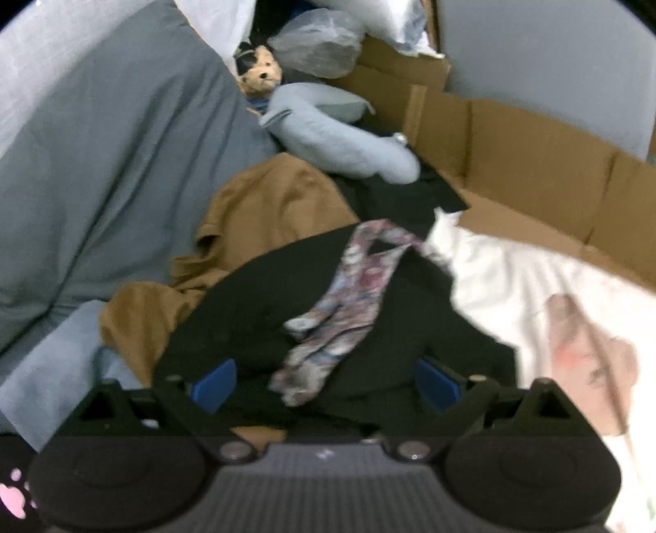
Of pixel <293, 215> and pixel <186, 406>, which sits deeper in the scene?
Pixel <293, 215>.
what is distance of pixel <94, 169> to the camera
293 millimeters.
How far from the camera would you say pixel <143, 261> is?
366 millimeters.
